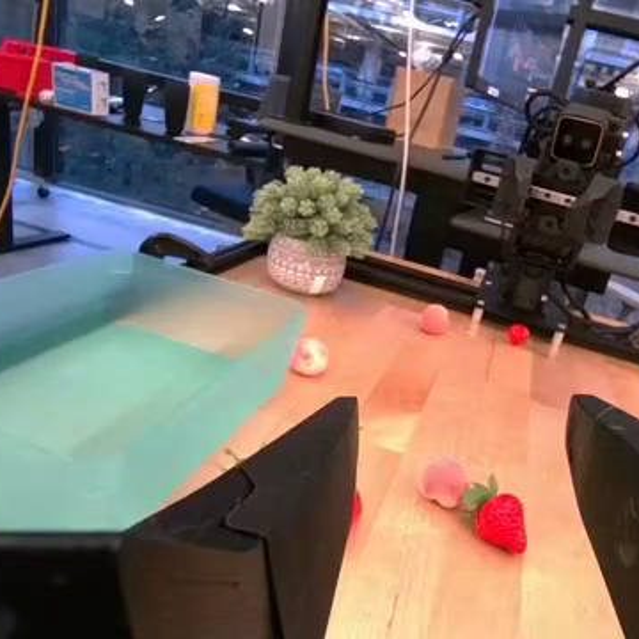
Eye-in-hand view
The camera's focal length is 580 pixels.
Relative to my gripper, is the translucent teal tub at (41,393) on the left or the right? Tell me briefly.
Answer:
Left, judging by the image.
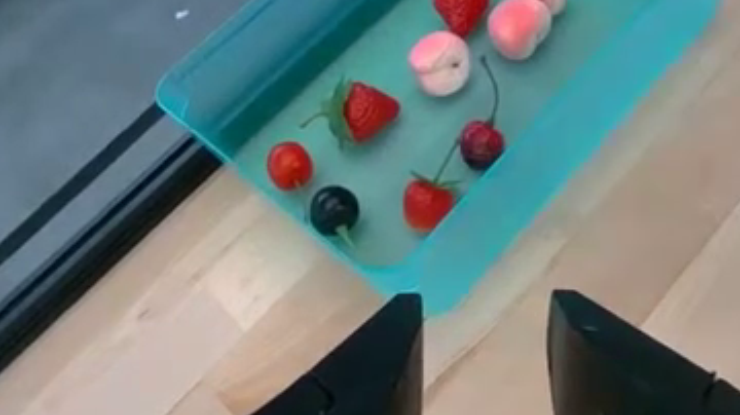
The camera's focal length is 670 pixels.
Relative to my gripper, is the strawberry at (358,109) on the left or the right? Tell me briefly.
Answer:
Left, judging by the image.
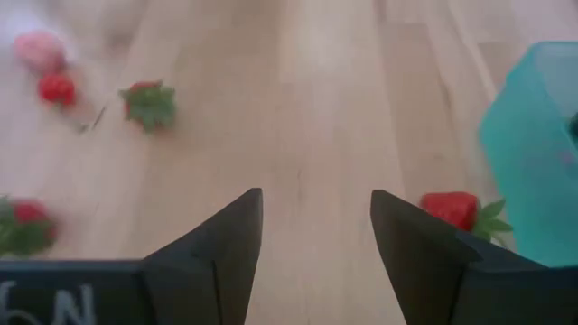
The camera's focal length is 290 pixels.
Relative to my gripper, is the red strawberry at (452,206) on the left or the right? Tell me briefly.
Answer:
Right, judging by the image.
